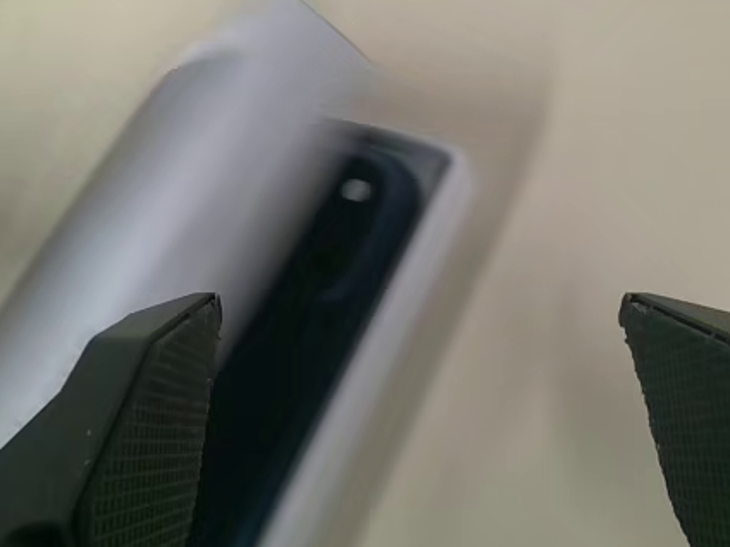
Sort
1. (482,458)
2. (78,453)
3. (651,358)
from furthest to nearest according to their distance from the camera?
(482,458), (651,358), (78,453)

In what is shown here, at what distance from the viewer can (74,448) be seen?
0.06 meters

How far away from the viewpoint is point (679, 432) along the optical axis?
0.09 meters

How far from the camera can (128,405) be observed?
0.07 m

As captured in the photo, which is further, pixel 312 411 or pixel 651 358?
pixel 312 411

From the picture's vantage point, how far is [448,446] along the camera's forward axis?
145mm

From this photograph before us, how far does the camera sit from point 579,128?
0.17m

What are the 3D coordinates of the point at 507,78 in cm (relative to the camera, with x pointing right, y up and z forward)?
(3.7, 5.1, 17.6)

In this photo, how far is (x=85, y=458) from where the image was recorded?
6.0 cm

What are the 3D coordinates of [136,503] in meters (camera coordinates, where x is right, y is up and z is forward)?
(-0.023, -0.023, 0.067)

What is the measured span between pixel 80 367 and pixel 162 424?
1.1 cm

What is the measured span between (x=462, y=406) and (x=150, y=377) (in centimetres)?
8.9

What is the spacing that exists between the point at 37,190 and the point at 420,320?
0.493 ft

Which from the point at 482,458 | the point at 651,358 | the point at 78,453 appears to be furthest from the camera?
the point at 482,458

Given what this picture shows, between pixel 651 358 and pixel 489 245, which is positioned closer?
pixel 651 358

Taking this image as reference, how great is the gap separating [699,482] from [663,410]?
1.2 centimetres

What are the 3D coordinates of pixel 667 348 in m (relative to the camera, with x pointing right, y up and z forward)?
(0.040, -0.010, 0.090)

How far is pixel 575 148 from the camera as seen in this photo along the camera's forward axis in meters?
0.16

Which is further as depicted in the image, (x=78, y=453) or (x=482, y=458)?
(x=482, y=458)

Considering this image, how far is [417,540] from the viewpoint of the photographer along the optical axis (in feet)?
0.46

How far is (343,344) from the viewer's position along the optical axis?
0.508 ft

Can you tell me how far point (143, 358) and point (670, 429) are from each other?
6.6cm
